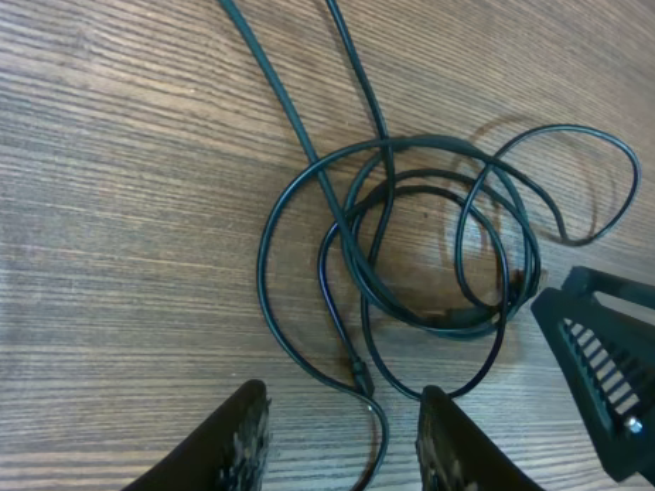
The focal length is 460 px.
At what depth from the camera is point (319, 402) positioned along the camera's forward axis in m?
0.213

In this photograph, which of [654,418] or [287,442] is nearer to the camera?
[654,418]

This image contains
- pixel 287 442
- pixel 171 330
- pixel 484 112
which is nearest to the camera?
pixel 171 330

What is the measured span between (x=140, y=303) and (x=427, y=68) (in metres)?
0.164

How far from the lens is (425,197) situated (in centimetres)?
22.5

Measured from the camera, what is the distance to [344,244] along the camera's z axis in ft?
0.668

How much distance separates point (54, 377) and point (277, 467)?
101mm

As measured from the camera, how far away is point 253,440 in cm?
8.3

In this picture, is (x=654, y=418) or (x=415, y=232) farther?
(x=415, y=232)

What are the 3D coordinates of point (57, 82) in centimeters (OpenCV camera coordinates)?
(-9.0, -5.4, 15.6)

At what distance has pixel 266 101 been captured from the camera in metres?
0.186

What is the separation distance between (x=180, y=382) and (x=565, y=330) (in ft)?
0.546

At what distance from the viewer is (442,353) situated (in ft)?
0.791

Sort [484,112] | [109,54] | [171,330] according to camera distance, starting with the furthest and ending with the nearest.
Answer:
[484,112] → [171,330] → [109,54]

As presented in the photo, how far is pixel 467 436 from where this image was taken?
69mm

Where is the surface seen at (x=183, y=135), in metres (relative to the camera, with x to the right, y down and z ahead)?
(-0.054, -0.041, 0.174)

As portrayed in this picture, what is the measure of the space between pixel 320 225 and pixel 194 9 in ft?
0.316

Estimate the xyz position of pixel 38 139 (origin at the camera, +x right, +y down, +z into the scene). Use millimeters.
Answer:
(-96, -35, 156)

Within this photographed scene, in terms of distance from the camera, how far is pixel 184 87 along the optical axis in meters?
0.172

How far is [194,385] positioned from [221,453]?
0.131 m

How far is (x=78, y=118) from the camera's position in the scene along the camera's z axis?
0.159 m

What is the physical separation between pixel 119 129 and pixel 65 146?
1.8cm

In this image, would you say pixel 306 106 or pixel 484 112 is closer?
pixel 306 106
